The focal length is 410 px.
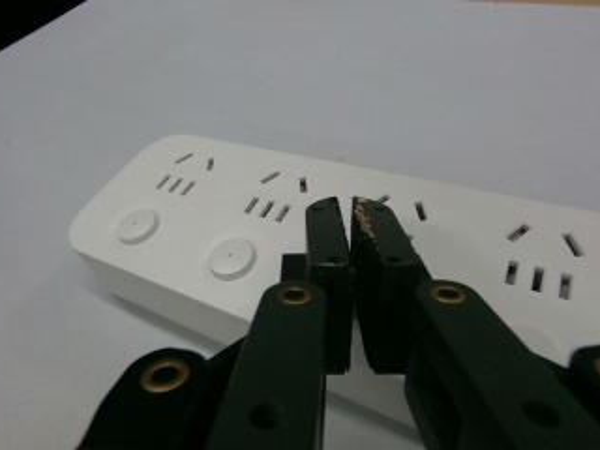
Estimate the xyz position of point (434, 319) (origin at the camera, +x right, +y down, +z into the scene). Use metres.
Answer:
(0.021, 0.015, 0.064)

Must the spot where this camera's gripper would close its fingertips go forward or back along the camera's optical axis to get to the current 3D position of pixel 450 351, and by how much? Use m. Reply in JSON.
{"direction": "back", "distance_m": 0.054}

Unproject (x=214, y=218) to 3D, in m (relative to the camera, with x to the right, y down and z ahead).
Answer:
(-0.030, -0.002, 0.145)

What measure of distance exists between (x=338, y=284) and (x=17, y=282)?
17.9 centimetres

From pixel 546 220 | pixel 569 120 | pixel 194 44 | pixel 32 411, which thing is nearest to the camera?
pixel 546 220

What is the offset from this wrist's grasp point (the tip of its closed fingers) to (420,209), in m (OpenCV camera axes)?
(0.028, -0.012, 0.020)

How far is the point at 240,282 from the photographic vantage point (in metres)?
0.12

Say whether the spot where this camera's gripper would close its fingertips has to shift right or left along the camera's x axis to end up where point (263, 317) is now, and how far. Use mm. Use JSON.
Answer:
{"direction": "left", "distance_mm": 18}

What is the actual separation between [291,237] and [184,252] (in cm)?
3.7

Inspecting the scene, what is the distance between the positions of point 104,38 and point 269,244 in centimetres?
36.6

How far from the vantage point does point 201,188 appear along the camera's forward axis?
15.7 cm

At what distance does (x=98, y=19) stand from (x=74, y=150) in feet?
0.79

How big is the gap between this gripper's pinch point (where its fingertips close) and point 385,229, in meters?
0.03

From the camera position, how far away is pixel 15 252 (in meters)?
0.21

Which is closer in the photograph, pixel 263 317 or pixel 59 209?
pixel 263 317

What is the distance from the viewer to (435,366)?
62 millimetres

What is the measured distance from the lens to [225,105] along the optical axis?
265 millimetres

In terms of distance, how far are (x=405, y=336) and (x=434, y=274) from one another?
0.132ft

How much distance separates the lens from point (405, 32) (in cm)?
28.5

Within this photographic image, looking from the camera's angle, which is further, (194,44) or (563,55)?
(194,44)

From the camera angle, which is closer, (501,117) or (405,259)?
(405,259)

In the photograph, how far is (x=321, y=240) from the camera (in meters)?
0.09

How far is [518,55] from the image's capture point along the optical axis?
24.0 centimetres

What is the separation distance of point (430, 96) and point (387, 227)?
16.8 centimetres

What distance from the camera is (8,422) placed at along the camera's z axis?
0.470 feet

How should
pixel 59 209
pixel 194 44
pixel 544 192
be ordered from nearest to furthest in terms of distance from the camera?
pixel 544 192
pixel 59 209
pixel 194 44

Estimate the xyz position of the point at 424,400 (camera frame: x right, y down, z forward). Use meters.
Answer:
(0.021, 0.029, 0.068)
